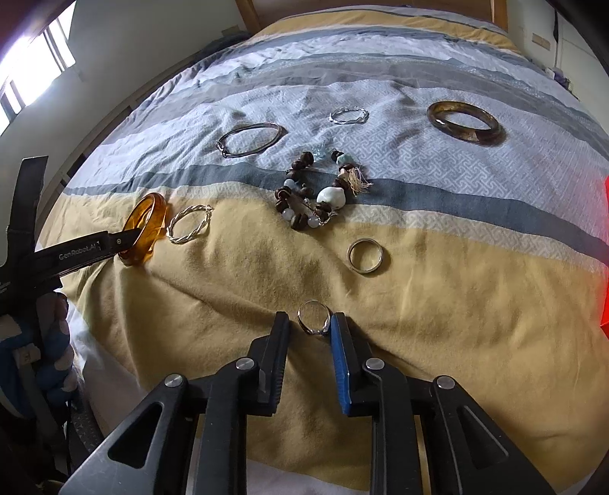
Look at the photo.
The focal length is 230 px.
Does the camera see the spot at x=157, y=377 at a greater distance than the spot at x=155, y=119? Return JSON.
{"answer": false}
Does the camera see the spot at x=308, y=210 at a greater distance than the spot at x=255, y=343? Return JSON.
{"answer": true}
Does the camera see the spot at x=314, y=410 at a greater distance than the spot at x=412, y=162? Return JSON.
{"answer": false}
